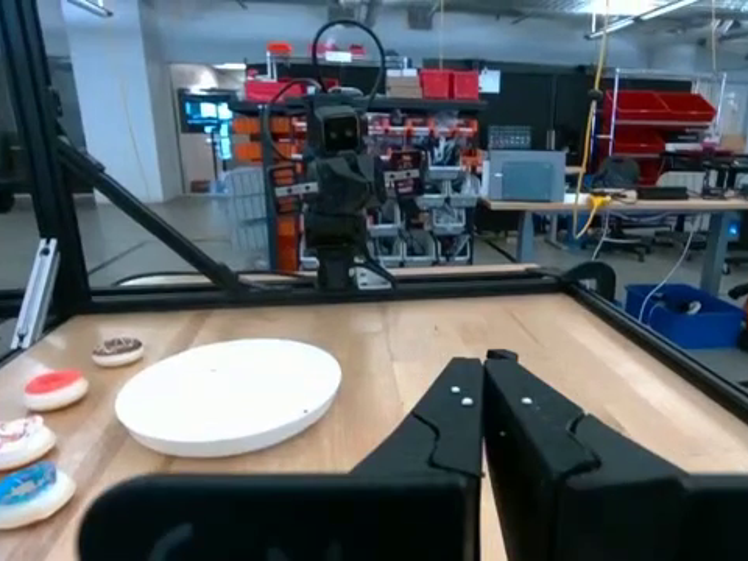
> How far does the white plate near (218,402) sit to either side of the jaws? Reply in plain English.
For the white plate: 20.6 cm left.
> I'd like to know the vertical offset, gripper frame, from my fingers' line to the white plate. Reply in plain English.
21.1 cm down.
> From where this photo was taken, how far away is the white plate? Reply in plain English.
Its depth is about 46.2 cm.
